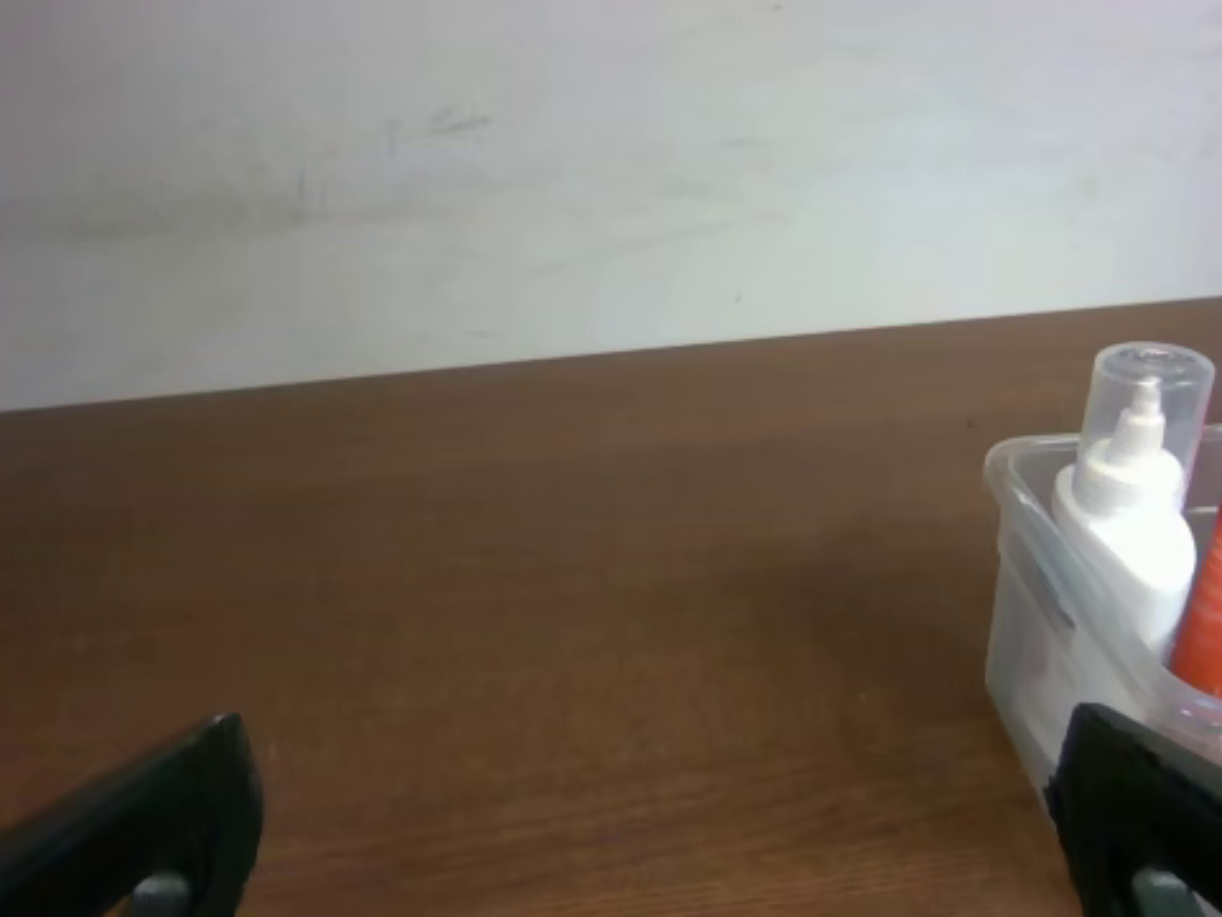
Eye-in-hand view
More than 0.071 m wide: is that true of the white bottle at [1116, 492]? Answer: No.
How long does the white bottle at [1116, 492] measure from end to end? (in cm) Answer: Roughly 6.5 cm.
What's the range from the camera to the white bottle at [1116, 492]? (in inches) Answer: Roughly 9.7 in.
